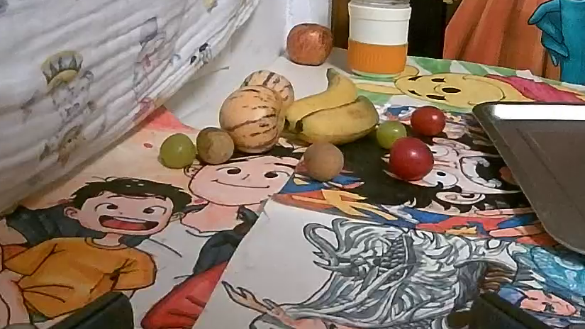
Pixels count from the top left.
### If the red cherry tomato at (x=411, y=159) and the green grape at (x=175, y=153) were packed in a box in reverse order from how the photo shows them, which side would the red cherry tomato at (x=411, y=159) be on, right or left?
left

### If you stood in front of the camera facing into its lens, which hand would be on the side of the green grape at (x=175, y=153): right or left?
right

